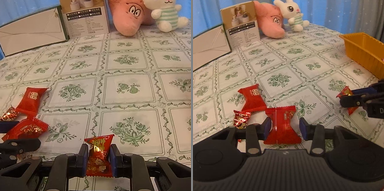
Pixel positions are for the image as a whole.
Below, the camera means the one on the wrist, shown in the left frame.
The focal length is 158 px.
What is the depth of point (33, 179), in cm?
7.0
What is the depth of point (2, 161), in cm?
11.8
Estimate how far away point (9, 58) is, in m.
0.489
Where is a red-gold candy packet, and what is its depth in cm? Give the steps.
Position in the image: (99, 154)
Edges: (97, 176), (99, 136)
Span in the image = sqrt((99 - 97)**2 + (176 - 136)**2) = 40 px
True span ~ 3.7 cm
Depth = focal length * true span / span in the image = 158 * 3.7 / 40 = 14.6 cm
